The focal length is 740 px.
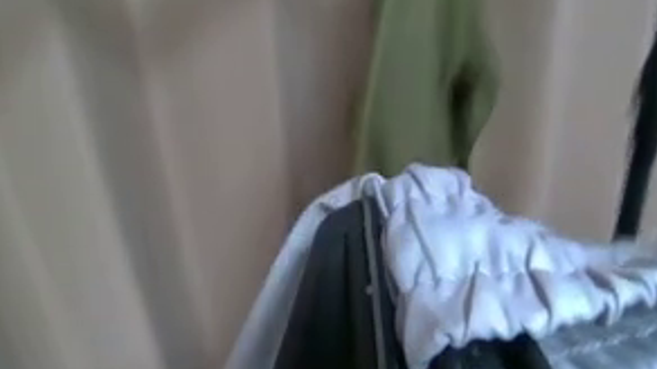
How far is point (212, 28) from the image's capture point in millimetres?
622

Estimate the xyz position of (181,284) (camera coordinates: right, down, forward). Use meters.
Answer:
(-0.145, 0.100, 0.720)

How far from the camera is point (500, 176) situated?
34.50 inches

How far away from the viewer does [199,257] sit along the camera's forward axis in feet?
2.355

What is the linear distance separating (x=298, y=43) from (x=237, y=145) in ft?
0.350

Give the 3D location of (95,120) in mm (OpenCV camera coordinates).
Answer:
(-190, -52, 608)

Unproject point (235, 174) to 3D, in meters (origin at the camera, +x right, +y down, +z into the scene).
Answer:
(-0.087, -0.009, 0.697)

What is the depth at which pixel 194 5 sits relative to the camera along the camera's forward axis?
0.606 m

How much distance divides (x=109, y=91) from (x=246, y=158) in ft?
0.481

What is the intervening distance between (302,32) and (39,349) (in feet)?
1.247

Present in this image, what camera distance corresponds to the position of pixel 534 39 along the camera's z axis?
80.6cm

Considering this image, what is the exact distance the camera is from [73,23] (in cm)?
56.6

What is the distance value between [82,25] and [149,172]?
13.9 cm

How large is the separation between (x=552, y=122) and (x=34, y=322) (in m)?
0.613

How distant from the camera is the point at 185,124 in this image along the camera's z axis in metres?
0.648

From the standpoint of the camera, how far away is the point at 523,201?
91.8cm

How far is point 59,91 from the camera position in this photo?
58.3 centimetres
